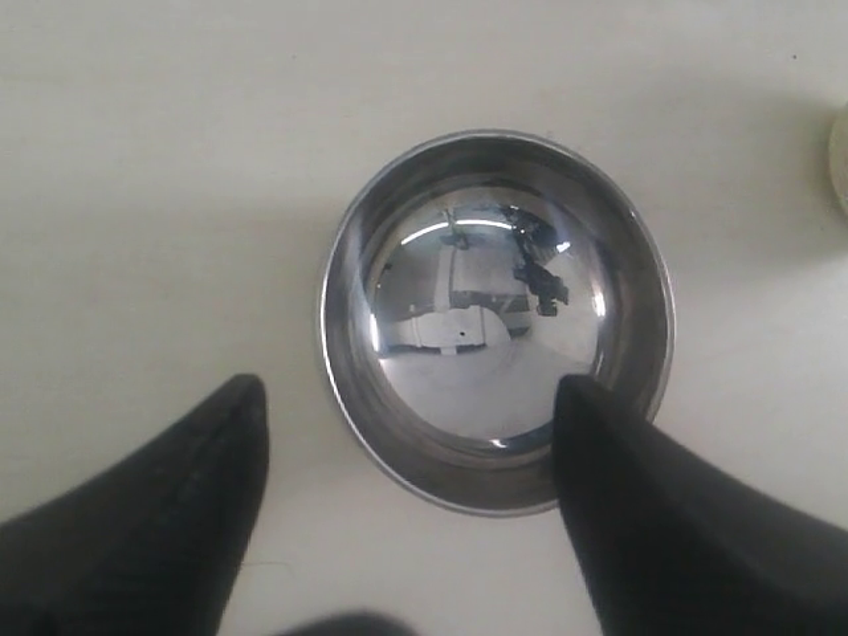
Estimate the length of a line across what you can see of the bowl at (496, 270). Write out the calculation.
True span ≈ 13.5 cm
Edges: (356, 435), (626, 196)
Apparent span = √((626 − 356)² + (435 − 196)²) = 361 px
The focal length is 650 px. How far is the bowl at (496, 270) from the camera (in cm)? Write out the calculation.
Depth = focal length × true span ÷ apparent span = 650 × 13.5 ÷ 361 = 24.3 cm
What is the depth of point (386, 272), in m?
0.238
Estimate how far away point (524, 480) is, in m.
0.243
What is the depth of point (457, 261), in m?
0.247
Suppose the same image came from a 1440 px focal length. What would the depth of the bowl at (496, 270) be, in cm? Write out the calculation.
Depth = focal length × true span ÷ apparent span = 1440 × 13.5 ÷ 361 = 53.9 cm
